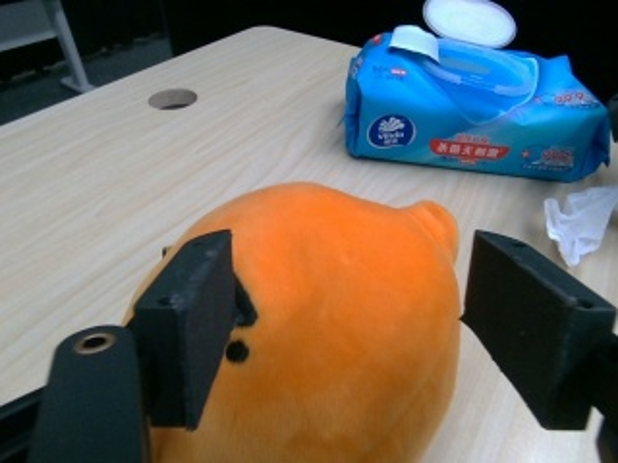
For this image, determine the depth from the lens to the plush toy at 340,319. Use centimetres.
roughly 11.8cm
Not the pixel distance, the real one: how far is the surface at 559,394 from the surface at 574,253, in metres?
roughly 0.234m
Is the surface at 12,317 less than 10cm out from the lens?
no
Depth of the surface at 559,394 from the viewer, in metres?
roughly 0.072m
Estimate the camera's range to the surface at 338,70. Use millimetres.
roughly 494mm
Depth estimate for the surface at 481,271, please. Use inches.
roughly 3.9in
